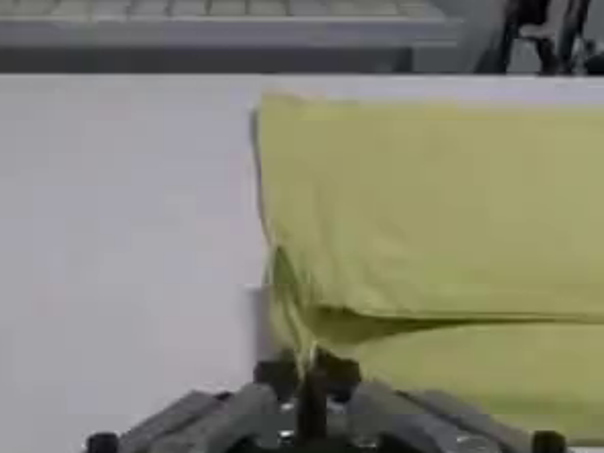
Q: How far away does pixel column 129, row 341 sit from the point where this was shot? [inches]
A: Around 8.7 in.
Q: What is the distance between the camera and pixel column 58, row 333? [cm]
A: Around 22.2 cm.
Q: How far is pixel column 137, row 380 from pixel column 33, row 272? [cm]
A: Around 7.4 cm.
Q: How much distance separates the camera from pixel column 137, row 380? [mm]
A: Around 206 mm.
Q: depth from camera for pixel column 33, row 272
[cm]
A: Around 25.0 cm.
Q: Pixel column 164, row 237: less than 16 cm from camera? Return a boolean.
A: False
